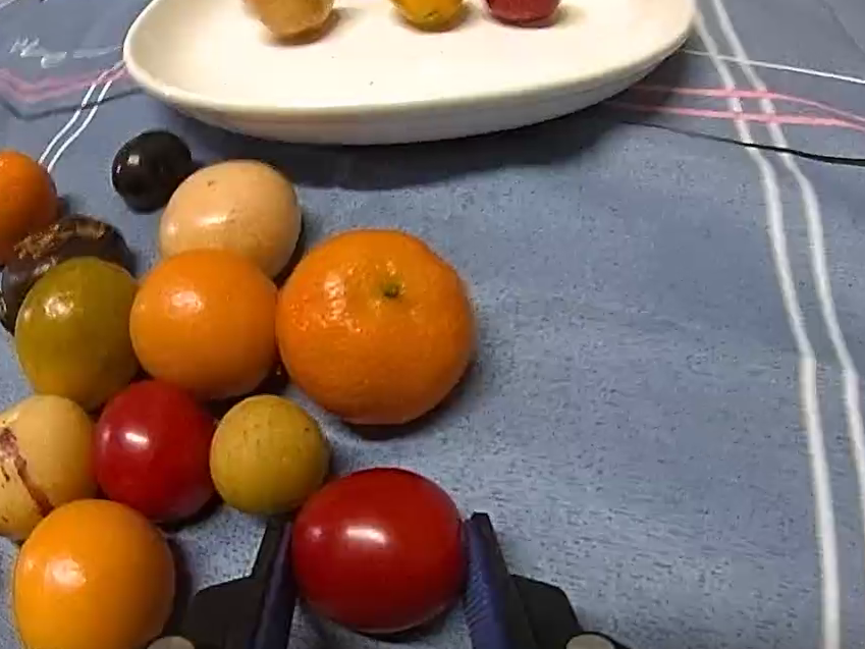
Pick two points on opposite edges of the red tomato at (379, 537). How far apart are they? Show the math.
Physical span: about 3.2 cm
Edges: (379, 468), (379, 635)
Span in the image = 635 - 468 = 167 px
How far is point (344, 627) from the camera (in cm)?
11.4
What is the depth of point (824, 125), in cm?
18.5
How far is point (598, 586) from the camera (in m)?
0.118
